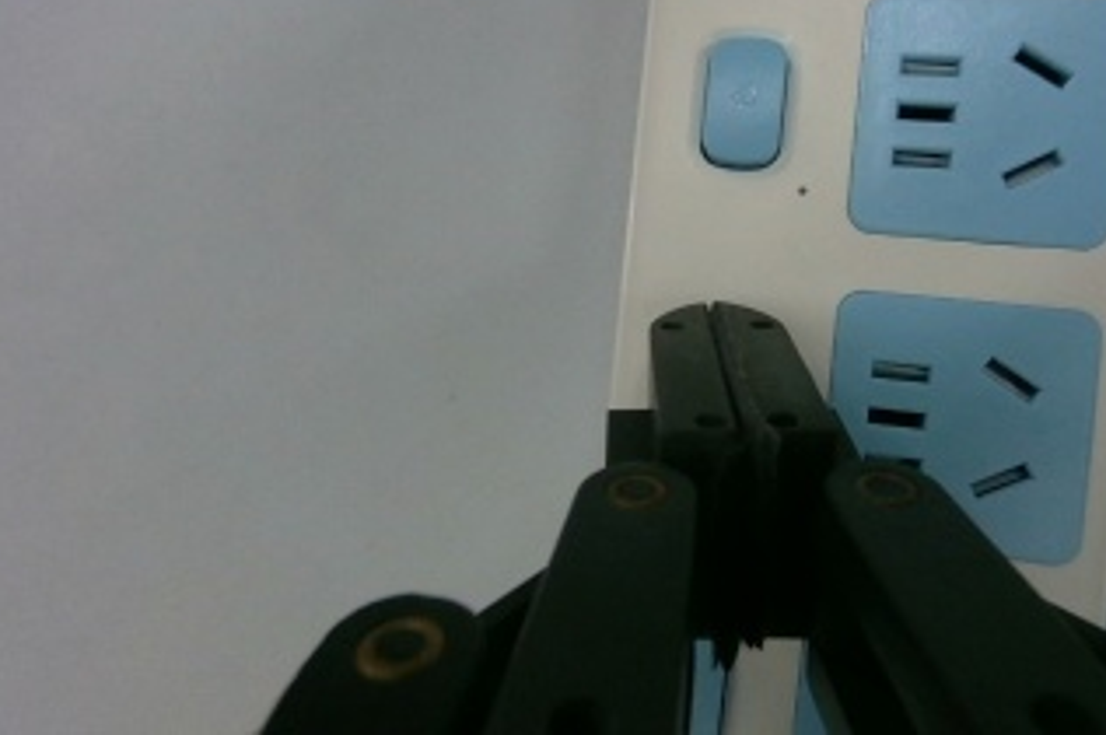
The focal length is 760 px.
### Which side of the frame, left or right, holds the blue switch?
right

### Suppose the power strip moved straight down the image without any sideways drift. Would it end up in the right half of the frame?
yes

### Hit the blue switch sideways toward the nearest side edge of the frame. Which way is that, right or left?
right

